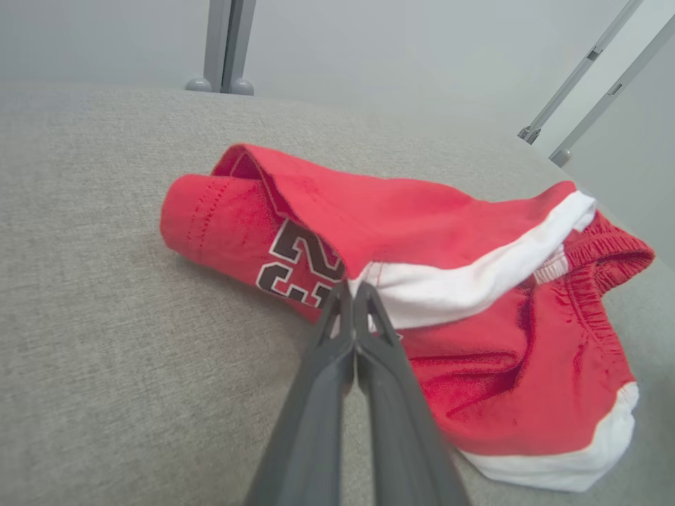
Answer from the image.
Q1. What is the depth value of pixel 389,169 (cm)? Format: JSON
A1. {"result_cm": 33.0}

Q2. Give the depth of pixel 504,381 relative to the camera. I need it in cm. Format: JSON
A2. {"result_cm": 16.4}

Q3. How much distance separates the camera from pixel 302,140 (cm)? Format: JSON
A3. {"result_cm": 30.2}

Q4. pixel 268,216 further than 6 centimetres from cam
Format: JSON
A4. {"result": true}

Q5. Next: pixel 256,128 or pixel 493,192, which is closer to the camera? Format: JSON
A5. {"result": "pixel 256,128"}

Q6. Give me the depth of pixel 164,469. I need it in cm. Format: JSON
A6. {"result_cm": 11.2}

